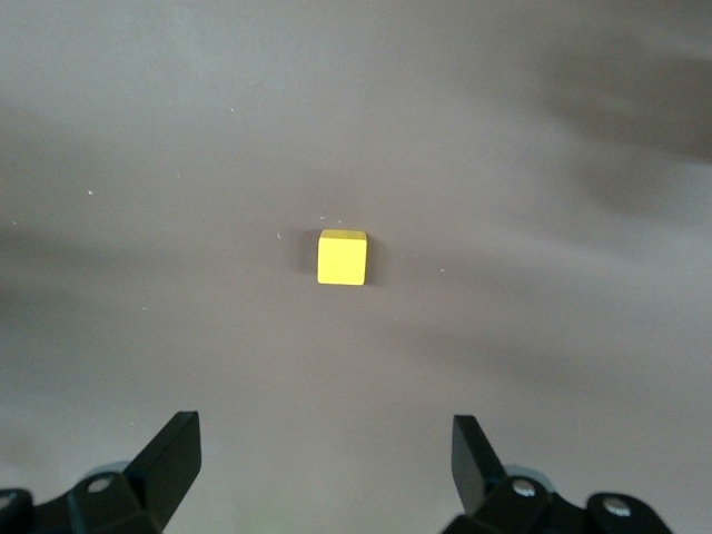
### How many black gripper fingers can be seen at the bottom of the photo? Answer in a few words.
Two gripper fingers

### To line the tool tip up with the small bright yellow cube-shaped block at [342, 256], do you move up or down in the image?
up

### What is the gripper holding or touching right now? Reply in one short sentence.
The gripper isn't holding or touching anything.

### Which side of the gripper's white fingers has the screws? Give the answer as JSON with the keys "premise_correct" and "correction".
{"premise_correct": false, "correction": "The gripper's fingers are black, not white."}

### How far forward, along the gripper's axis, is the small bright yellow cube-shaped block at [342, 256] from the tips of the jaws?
289mm

